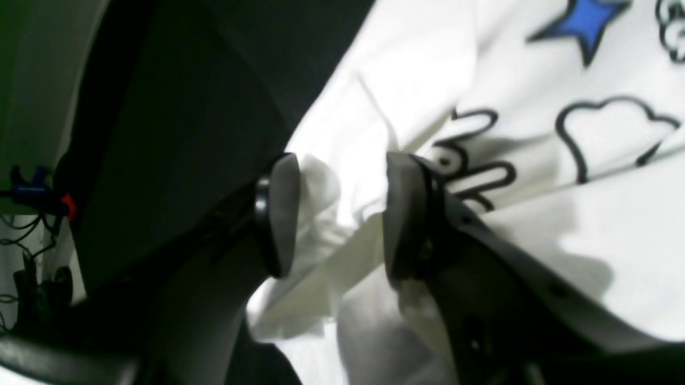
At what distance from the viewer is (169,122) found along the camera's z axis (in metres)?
0.326

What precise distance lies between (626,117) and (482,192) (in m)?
0.052

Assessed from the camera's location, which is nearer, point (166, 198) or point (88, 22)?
point (166, 198)

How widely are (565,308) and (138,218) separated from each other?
437 mm

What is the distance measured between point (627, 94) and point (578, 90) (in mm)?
14

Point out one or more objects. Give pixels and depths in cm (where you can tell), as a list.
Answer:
- t-shirt (418, 64)
- clip (39, 186): 51.1 cm

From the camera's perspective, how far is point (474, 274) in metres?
0.073

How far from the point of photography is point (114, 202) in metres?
0.416

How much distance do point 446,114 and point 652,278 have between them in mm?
91

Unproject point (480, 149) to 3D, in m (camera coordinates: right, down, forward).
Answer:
(0.055, -0.019, 0.120)

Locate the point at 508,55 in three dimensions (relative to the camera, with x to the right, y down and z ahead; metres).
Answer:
(0.060, -0.052, 0.108)

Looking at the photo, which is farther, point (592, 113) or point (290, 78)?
point (290, 78)

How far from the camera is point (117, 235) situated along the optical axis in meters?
0.405

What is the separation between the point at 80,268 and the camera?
50.7 centimetres

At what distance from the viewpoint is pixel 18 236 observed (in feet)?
2.252

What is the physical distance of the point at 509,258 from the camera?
65 millimetres

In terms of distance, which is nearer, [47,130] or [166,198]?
[166,198]

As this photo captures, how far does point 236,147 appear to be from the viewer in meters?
0.253
